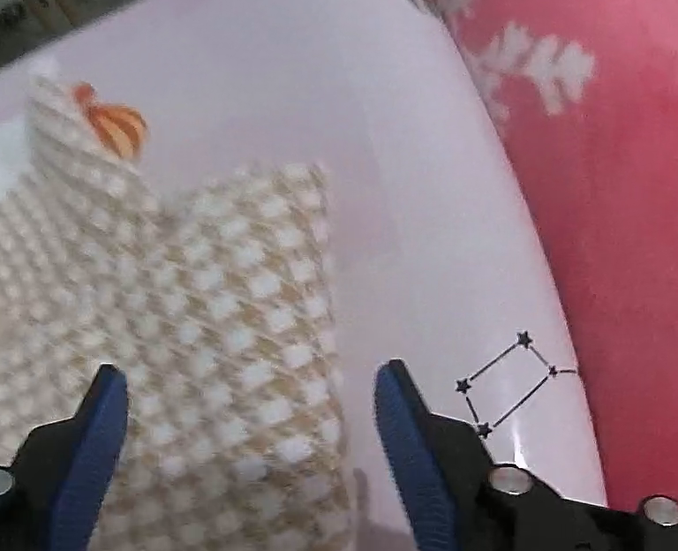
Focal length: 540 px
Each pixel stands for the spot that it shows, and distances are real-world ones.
How far would I have to move to get from the spot at pixel (x=194, y=490) to the spot at pixel (x=132, y=27) in a straight line? 306 mm
If you measured from the camera, would the spot at pixel (x=236, y=38) or the spot at pixel (x=52, y=113) be closer? The spot at pixel (x=52, y=113)
Tell me the distance from the viewpoint to the spot at pixel (x=124, y=226). 221 mm
